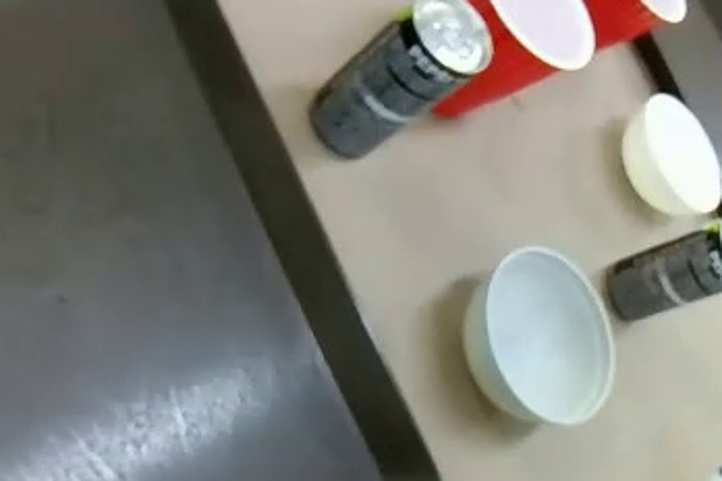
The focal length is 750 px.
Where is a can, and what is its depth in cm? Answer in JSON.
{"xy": [436, 48], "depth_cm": 36.2}
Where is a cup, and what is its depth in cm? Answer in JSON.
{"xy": [532, 11], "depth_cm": 44.2}
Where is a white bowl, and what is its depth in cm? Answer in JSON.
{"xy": [538, 334], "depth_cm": 50.7}
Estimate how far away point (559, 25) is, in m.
0.457
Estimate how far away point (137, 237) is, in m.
0.350
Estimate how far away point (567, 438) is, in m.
0.513
